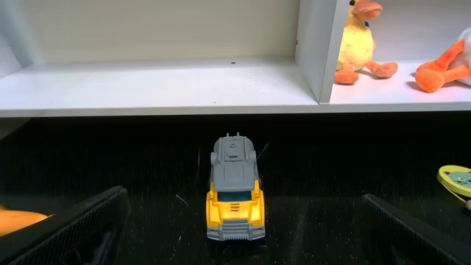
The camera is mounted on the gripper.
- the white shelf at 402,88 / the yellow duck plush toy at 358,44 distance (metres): 0.082
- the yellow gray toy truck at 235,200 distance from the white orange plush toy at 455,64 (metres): 0.324
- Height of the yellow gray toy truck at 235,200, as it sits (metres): 0.073
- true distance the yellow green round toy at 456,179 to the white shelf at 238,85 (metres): 0.293
